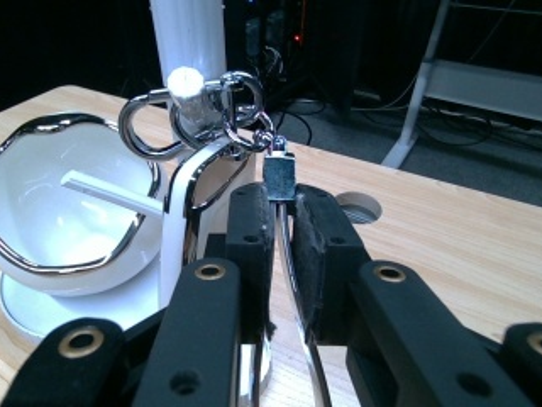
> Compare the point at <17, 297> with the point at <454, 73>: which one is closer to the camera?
That's the point at <17, 297>.
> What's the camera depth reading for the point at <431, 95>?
1.54 meters from the camera.
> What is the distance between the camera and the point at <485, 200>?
Close to 0.38 meters.
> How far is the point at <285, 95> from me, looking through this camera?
1.93 meters, roughly.
